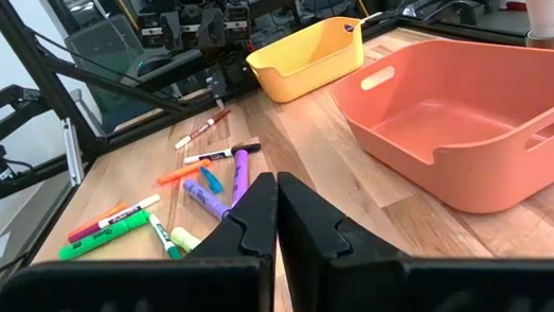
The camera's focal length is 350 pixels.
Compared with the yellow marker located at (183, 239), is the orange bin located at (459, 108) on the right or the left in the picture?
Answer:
Right
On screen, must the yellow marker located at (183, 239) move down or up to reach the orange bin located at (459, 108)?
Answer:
Up
